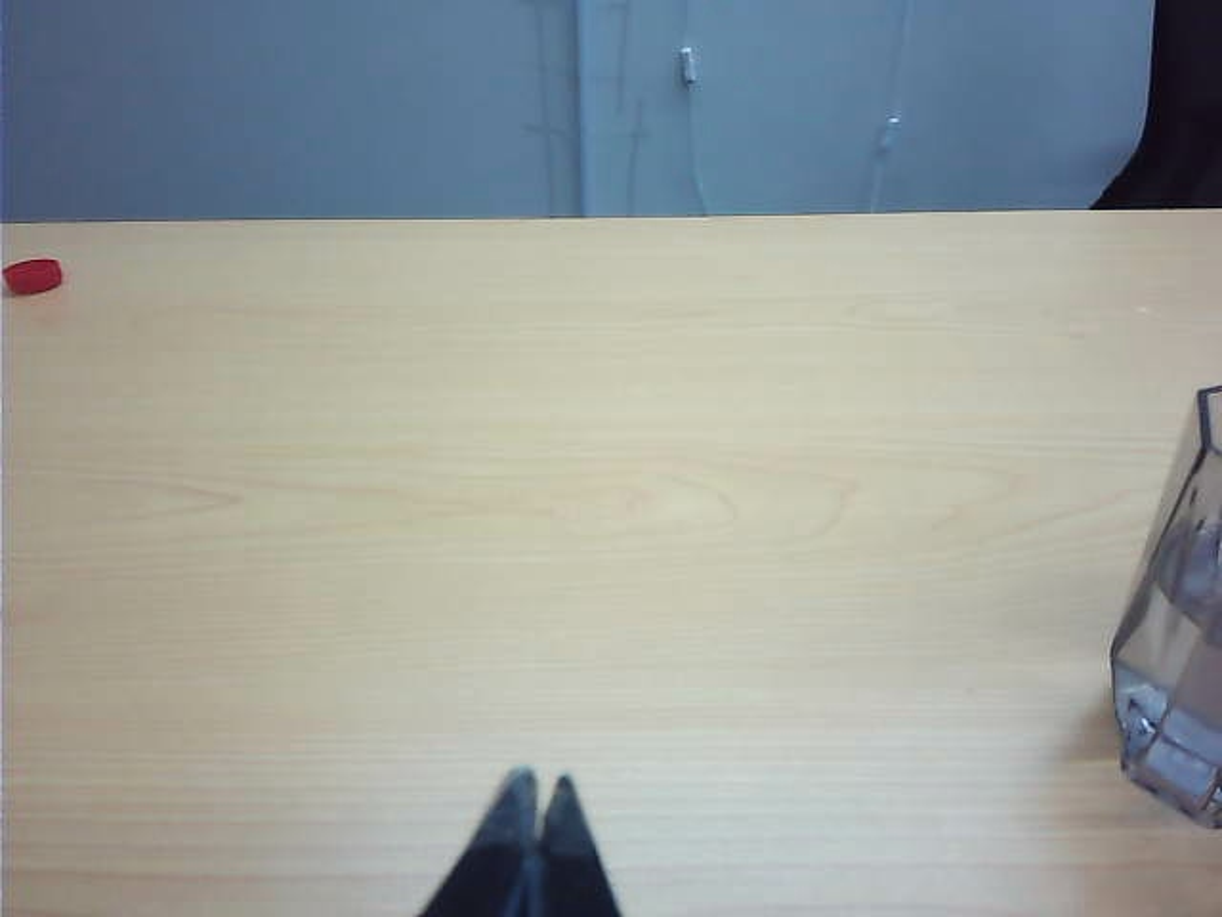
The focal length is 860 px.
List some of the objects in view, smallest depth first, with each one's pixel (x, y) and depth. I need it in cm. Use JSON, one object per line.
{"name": "clear glass cup", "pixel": [1167, 644], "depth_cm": 22.1}
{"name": "red bottle cap", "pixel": [31, 276], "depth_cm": 56.8}
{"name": "black chair", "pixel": [1177, 161], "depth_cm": 143.5}

